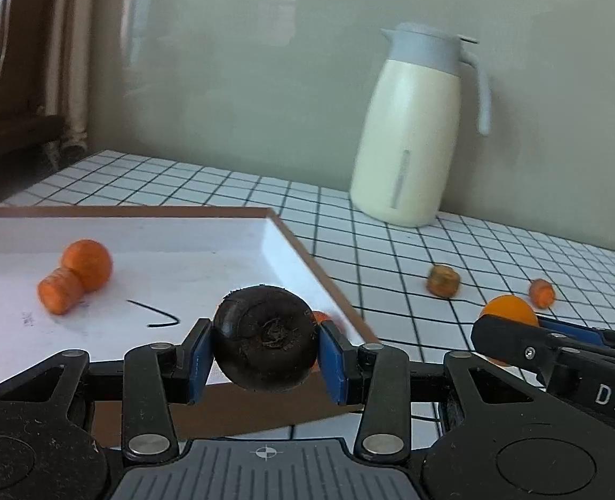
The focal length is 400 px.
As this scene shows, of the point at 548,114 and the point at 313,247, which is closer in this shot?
the point at 313,247

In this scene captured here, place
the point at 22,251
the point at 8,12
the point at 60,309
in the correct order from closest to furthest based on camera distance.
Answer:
the point at 60,309 → the point at 22,251 → the point at 8,12

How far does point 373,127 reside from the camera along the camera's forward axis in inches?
19.96

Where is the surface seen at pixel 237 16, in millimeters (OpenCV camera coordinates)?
(-103, -369, 547)

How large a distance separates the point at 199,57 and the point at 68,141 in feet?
0.919

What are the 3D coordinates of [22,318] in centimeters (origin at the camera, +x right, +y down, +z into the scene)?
(-20.0, 5.1, 22.8)

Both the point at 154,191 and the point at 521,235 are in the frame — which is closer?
the point at 154,191

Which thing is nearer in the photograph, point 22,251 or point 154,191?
point 22,251

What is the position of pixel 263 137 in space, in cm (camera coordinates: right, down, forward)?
(-6.9, -18.1, 62.8)

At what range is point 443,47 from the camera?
441mm

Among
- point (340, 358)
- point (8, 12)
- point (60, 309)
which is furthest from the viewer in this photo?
point (8, 12)

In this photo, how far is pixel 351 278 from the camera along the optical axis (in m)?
0.387

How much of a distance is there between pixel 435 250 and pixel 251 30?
1.409 ft

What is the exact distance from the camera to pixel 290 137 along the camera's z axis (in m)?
0.626

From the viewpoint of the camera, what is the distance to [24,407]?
60 mm

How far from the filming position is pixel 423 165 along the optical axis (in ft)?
1.622

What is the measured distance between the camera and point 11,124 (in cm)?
43.9

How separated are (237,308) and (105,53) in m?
0.651

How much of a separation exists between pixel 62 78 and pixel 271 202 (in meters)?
0.442

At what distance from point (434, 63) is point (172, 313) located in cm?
42.1

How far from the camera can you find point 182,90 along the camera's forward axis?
0.601m

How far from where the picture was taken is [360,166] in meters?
0.538

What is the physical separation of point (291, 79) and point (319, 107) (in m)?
0.063
